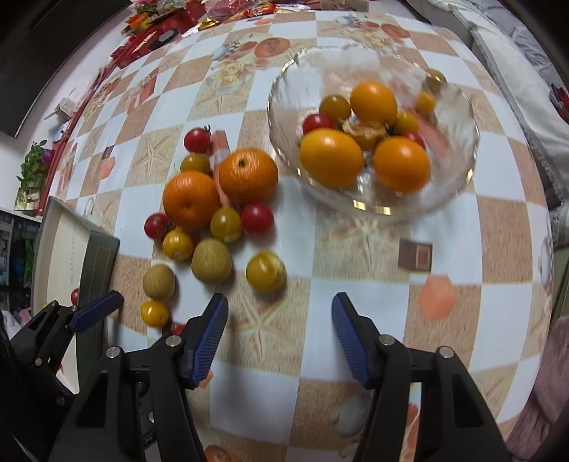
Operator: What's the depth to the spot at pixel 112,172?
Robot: Somewhere near 19.2 cm.
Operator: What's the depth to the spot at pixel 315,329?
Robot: Somewhere near 12.4 cm.
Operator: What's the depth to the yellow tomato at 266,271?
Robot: Somewhere near 11.8 cm.
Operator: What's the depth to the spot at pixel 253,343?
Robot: Somewhere near 13.0 cm.
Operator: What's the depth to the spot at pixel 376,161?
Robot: Somewhere near 11.0 cm.
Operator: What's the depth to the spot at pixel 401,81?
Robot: Somewhere near 11.5 cm.
